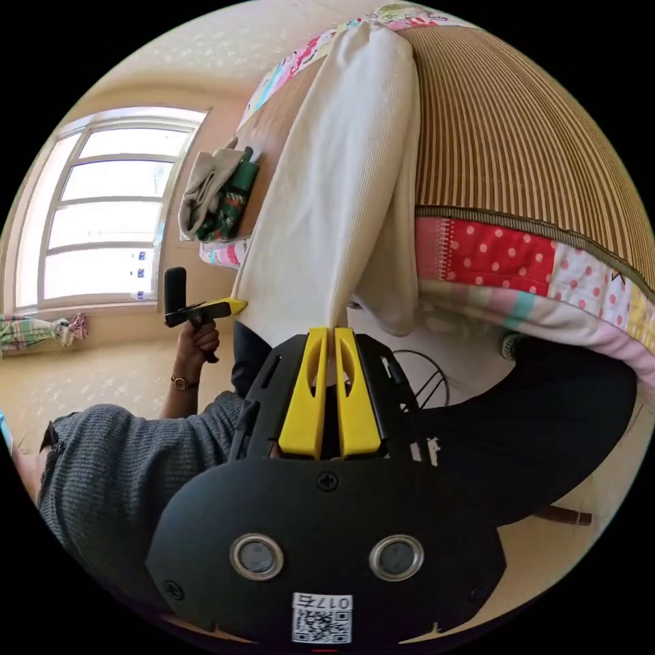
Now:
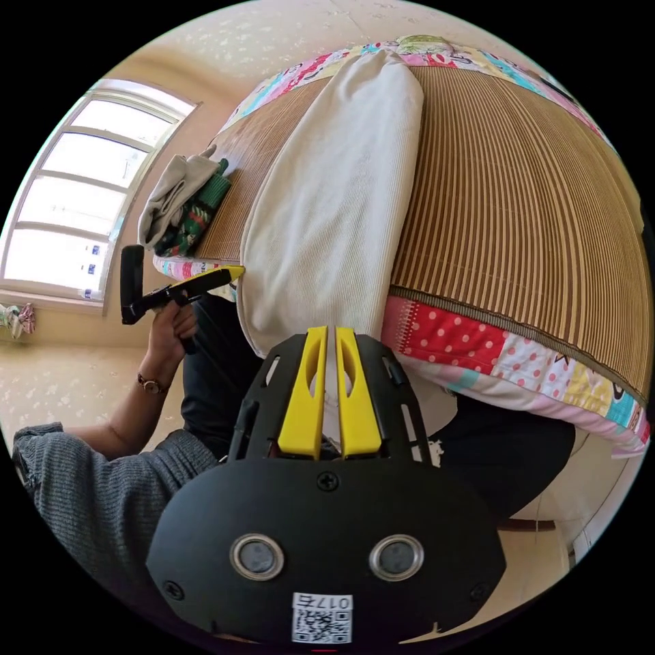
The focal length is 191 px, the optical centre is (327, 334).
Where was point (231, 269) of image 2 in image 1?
moved
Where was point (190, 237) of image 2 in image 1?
[229, 220]
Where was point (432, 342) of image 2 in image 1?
[476, 261]
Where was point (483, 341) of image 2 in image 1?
[532, 254]
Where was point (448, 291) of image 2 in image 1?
[482, 203]
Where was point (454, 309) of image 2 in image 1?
[492, 221]
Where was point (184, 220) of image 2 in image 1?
[221, 206]
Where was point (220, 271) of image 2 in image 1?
moved
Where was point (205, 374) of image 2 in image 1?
[252, 340]
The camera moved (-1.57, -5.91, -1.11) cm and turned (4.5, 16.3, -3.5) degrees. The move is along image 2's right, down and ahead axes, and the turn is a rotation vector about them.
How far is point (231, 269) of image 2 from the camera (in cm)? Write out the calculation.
Match in image 1: it moved, so can't triangulate
Estimated depth ≈ 25.9 cm
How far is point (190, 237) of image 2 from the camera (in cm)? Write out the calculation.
Match in image 1: (229, 220)
Lens distortion: too large to triangulate
Estimated depth ≈ 38.9 cm
